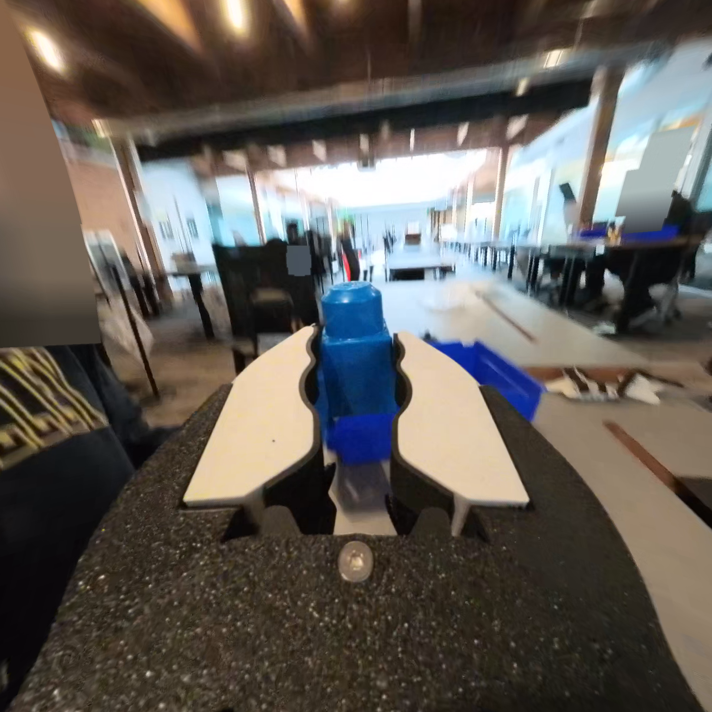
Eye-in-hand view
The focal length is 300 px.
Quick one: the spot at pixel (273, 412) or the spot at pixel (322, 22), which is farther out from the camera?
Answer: The spot at pixel (322, 22).
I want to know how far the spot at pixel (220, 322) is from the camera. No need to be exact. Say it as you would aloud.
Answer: Three hundred forty-two centimetres.
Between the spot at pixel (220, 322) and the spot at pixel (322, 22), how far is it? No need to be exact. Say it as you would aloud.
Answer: Three hundred fifty-six centimetres.
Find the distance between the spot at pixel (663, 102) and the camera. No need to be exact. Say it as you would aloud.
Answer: Four hundred thirty-five centimetres.
